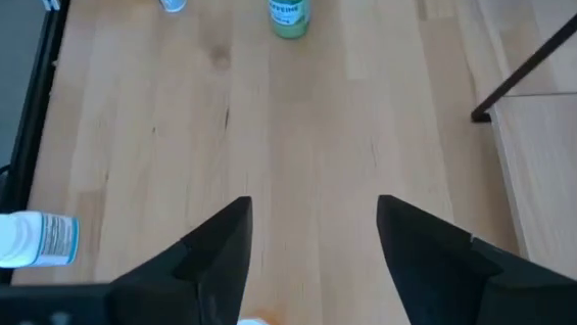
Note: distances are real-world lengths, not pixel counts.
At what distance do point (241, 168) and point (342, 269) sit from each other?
0.484 ft

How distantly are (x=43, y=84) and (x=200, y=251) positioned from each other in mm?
454

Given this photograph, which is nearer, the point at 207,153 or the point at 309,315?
the point at 309,315

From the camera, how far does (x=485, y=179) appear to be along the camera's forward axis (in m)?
0.340

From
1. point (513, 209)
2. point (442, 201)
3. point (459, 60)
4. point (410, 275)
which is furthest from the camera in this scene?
point (459, 60)

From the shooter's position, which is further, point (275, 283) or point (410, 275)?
point (275, 283)

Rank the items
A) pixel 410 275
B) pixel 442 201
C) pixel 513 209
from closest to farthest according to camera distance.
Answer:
pixel 410 275 → pixel 513 209 → pixel 442 201

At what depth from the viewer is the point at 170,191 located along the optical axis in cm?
35.2

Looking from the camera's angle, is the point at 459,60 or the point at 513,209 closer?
the point at 513,209

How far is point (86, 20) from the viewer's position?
43.4 cm

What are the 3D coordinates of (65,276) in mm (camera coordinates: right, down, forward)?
(-222, 114, 325)

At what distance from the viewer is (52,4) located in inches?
17.17

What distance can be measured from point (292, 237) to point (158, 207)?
0.474ft

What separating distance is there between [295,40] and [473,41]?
0.705ft

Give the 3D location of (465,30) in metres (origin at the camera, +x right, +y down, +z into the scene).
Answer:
(0.216, -0.162, 0.396)

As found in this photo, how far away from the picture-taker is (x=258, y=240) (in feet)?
1.097

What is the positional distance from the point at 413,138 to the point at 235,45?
0.242 meters

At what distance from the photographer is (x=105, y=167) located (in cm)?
36.2

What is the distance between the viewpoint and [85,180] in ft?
1.169

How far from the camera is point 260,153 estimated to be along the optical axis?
0.363m

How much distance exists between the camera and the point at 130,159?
36.4cm

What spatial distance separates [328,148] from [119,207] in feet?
0.760

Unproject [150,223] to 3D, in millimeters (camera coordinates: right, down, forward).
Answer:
(-144, 63, 341)
